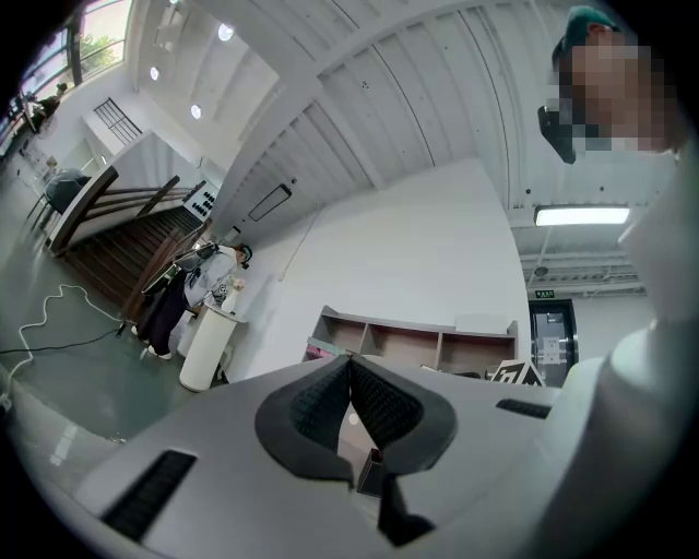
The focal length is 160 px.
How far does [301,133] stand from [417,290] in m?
1.997

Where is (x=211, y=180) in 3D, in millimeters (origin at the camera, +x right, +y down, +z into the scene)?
(-5167, -3630, 4602)

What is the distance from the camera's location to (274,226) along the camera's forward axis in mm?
3131

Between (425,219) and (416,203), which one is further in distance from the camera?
(416,203)

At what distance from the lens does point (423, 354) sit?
2.024ft

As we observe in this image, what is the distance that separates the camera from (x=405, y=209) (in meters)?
1.233

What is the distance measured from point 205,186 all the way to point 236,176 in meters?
4.649

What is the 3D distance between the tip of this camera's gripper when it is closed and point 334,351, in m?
0.631

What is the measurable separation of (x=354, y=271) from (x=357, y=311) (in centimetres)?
32.5

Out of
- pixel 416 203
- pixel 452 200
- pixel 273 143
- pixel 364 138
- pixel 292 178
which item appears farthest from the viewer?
pixel 292 178

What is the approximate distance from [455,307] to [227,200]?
3961mm

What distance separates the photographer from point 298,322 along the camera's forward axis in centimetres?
118.3

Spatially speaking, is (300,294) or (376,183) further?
(376,183)

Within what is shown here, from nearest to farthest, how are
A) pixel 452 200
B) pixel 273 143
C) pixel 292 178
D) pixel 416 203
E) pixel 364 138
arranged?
pixel 452 200
pixel 416 203
pixel 364 138
pixel 273 143
pixel 292 178

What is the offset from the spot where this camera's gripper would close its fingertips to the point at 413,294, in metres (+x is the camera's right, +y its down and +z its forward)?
(0.320, 0.035, 0.695)

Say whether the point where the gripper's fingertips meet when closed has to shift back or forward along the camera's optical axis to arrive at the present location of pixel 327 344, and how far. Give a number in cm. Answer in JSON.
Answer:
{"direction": "forward", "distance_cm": 60.6}

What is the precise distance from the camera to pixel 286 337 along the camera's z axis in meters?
1.163

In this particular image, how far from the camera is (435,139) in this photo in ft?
3.762

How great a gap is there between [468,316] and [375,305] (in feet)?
1.533

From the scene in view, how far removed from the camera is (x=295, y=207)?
99.95 inches

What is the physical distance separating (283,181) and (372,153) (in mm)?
1382

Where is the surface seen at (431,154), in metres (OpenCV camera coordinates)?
(0.803, -1.188, 1.281)

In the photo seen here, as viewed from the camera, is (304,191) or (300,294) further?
(304,191)

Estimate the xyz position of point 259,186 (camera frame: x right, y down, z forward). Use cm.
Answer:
(-146.1, -148.8, 230.6)

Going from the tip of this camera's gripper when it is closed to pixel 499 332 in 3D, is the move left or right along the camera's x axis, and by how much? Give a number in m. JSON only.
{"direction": "right", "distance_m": 0.556}

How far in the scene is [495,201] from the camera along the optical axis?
78.1 centimetres

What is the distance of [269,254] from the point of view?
8.446 feet
